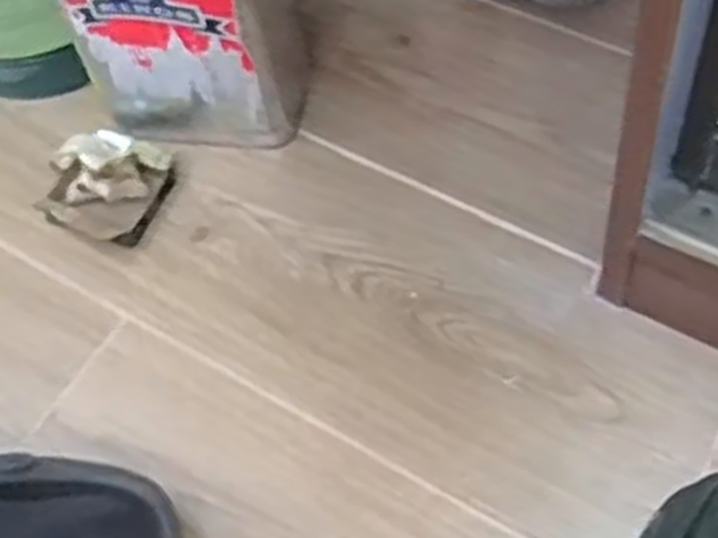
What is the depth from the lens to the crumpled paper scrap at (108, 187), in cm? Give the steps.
Opposite edges: (53, 155), (170, 194)
Actual size across the view ≈ 9.6 cm
Size in pixels = √((170 - 53)² + (194 - 155)²) = 123 px
Focal length ≈ 1020 px
Depth = focal length · actual size / size in pixels = 1020 · 9.6 / 123 = 79.6 cm
